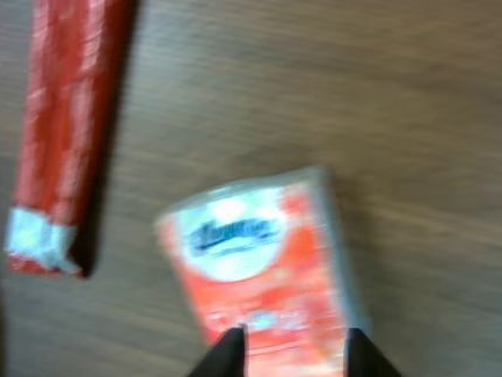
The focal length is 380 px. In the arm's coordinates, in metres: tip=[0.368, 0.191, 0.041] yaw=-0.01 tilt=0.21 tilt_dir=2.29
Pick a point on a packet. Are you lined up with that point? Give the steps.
Packet: pixel (259, 273)
Where the gripper would land: (307, 292)
Gap right in the picture ≈ -0.015 m
Gap up in the picture ≈ 0.006 m
Picture right, in the arm's axes = (cos(yaw), sin(yaw)) = (cos(-0.01), sin(-0.01)) = (1.000, -0.010)
Picture up, in the arm's axes = (-sin(yaw), cos(yaw)) = (0.010, 1.000)
Move = gap right · picture right + gap up · picture up = -0.015 · (1.000, -0.010) + 0.006 · (0.010, 1.000) = (-0.015, 0.006) m
Goal = tip + move = (0.368, 0.191) + (-0.015, 0.006) = (0.353, 0.197) m
Distance to move = √((-0.015)² + 0.006²) = 0.016 m
Lined up (within 0.02 m)? 0.016 < 0.02, so yes
